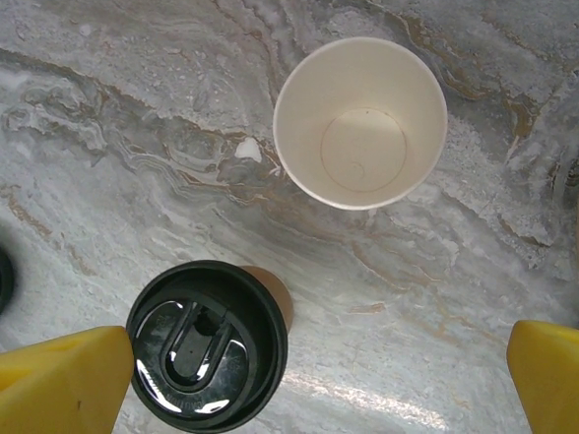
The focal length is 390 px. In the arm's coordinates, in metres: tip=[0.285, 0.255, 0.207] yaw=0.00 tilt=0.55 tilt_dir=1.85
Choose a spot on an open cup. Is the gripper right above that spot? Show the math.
Open cup: pixel (359, 124)
Where the gripper would land: (362, 268)
Gap right in the image ≈ 0.002 m
Gap up in the image ≈ 0.104 m
Image right, in the arm's axes = (cos(yaw), sin(yaw)) = (cos(0.00), sin(0.00)) = (1.000, 0.000)
Image up, in the arm's axes = (-sin(yaw), cos(yaw)) = (0.000, 1.000)
Move = gap right * image right + gap up * image up = 0.002 * (1.000, 0.000) + 0.104 * (0.000, 1.000) = (0.002, 0.104) m
Goal = tip + move = (0.285, 0.255) + (0.002, 0.104) = (0.287, 0.359) m
Distance to move = sqrt(0.002^2 + 0.104^2) = 0.104 m
Lined up (within 0.02 m)? 0.104 >= 0.02, so no
